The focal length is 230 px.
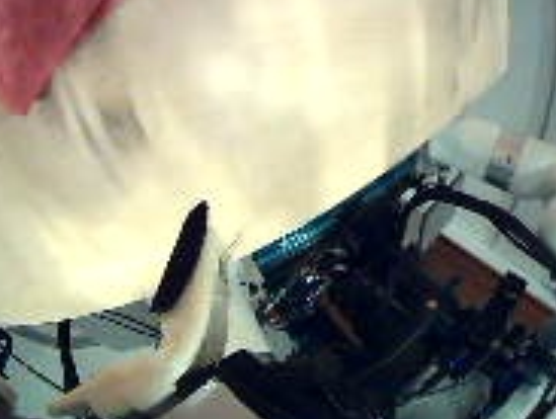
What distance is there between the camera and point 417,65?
18.5 cm

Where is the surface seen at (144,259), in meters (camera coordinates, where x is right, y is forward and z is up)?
(-0.104, 0.175, -0.047)

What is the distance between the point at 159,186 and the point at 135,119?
0.05 metres

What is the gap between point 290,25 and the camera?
0.365ft

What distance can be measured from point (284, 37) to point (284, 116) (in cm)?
5.5

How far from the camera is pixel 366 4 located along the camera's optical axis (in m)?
0.12

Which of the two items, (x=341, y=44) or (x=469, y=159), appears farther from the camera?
(x=469, y=159)

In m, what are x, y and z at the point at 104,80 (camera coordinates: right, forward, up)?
(-0.093, 0.088, 0.059)

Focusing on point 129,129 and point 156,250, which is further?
point 156,250

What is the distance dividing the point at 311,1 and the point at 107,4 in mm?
124

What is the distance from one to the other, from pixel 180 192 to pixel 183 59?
0.09 m

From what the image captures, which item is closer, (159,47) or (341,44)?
(159,47)

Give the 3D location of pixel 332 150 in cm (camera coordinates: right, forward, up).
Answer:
(4.8, 19.4, 4.9)

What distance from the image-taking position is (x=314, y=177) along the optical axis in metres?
0.20

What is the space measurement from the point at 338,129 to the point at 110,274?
22.8cm

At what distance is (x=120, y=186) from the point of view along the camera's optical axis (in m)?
0.13

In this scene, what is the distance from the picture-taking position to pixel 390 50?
0.16 meters

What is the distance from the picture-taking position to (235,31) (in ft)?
0.33

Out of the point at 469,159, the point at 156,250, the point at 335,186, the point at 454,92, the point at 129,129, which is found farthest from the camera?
the point at 469,159

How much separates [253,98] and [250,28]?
0.146 ft

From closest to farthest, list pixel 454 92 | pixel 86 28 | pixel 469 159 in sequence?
pixel 86 28, pixel 454 92, pixel 469 159

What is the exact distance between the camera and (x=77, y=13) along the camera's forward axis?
5.7cm

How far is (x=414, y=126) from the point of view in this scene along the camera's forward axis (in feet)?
0.79
